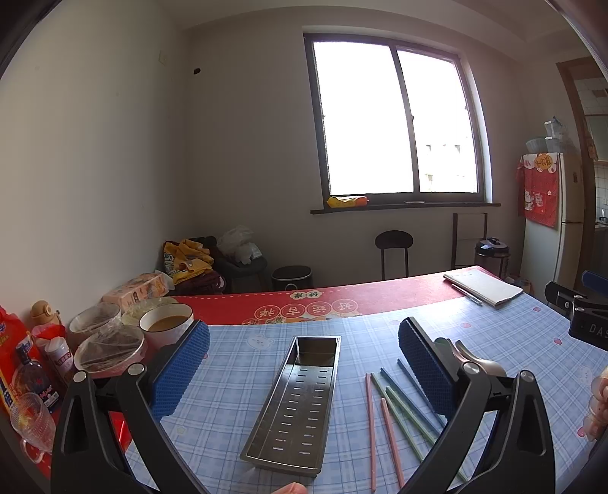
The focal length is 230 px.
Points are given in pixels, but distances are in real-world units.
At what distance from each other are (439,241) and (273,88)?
5.065 ft

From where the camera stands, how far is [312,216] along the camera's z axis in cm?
142.8

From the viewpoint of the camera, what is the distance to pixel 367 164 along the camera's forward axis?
148.9 cm

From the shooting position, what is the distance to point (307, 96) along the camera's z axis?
4.127ft

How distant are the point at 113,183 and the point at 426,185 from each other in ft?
6.20

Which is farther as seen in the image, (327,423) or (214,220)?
(214,220)

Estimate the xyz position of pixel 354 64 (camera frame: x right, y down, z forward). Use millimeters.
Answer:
(386, -1397, 1286)

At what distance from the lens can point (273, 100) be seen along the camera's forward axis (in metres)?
1.26

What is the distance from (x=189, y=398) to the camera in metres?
0.33

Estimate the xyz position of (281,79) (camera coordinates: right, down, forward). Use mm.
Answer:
(-133, -1135, 1220)

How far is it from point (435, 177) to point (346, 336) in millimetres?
1555

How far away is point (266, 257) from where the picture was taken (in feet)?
4.83

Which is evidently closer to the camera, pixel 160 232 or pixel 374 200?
pixel 160 232

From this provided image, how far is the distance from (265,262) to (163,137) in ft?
3.11

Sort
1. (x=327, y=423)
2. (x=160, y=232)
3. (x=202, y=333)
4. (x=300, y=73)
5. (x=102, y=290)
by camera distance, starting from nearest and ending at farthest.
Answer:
(x=202, y=333) → (x=327, y=423) → (x=102, y=290) → (x=160, y=232) → (x=300, y=73)

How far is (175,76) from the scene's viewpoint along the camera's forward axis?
3.322 feet

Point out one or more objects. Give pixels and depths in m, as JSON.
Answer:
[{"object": "red table cover", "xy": [380, 300], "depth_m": 0.637}, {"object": "blue checked tablecloth", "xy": [236, 384], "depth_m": 0.369}, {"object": "long perforated stainless-steel tray", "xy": [300, 395], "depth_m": 0.338}]

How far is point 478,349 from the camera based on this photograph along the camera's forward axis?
34.8 cm
